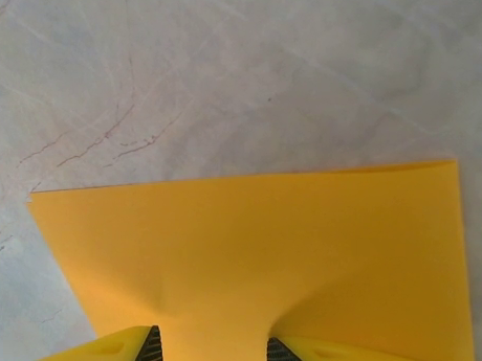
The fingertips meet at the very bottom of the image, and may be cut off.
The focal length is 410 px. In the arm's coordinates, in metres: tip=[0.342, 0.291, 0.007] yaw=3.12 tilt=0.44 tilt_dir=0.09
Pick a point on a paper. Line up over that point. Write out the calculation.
Paper: at (348, 256)
Spot straight below the gripper: (227, 337)
Error right in the image ≈ 0.023 m
Error up in the image ≈ 0.032 m
Image right, in the arm's axes = (cos(yaw), sin(yaw)) = (cos(3.12), sin(3.12)) = (-1.000, 0.022)
Image up, in the arm's axes = (-sin(yaw), cos(yaw)) = (-0.022, -1.000)
Move = error right × image right + error up × image up = 0.023 × (-1.000, 0.022) + 0.032 × (-0.022, -1.000) = (-0.024, -0.031) m
Target = tip + move = (0.342, 0.291) + (-0.024, -0.031) = (0.318, 0.260) m
Length of the move = √((-0.024)² + (-0.031)²) = 0.039 m
Lined up before moving (within 0.02 m)? 0.039 ≥ 0.02, so no
